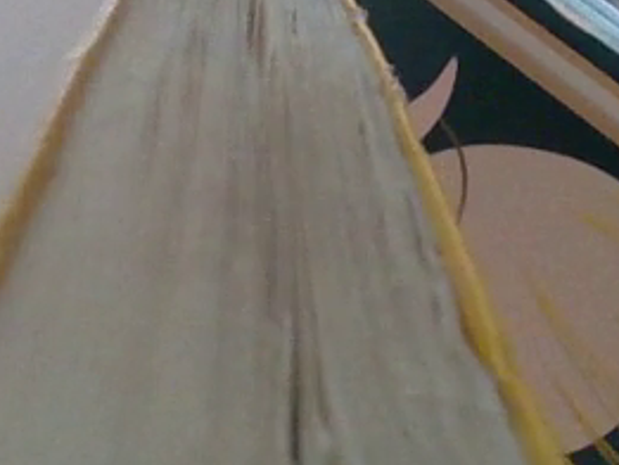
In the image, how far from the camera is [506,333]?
73.8 centimetres

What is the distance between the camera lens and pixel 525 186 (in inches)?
30.55

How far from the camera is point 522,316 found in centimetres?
74.2

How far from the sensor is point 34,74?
2.582 feet

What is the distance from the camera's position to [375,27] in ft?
2.660

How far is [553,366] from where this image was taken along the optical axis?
73.1cm

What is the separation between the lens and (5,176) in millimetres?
758

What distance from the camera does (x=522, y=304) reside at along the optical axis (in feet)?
2.445

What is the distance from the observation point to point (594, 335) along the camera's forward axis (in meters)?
0.740
